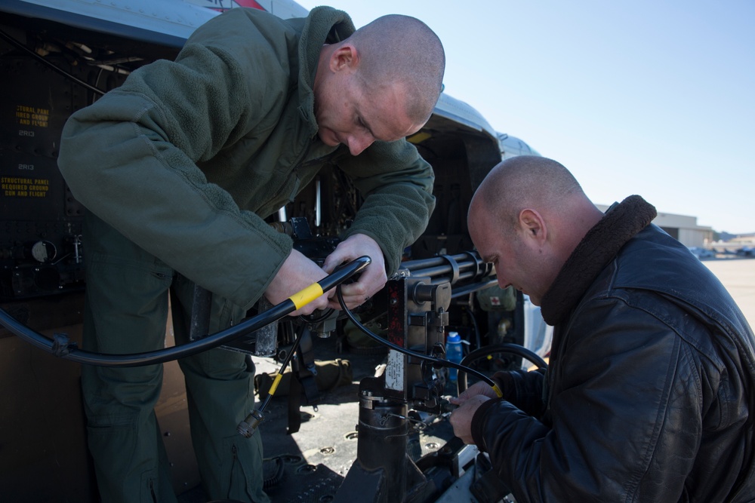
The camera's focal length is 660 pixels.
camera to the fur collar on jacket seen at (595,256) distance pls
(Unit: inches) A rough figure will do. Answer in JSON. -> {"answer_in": 48}
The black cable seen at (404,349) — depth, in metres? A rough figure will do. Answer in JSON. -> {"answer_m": 1.40}
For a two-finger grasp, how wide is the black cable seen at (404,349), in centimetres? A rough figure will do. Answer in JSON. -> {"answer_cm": 1}
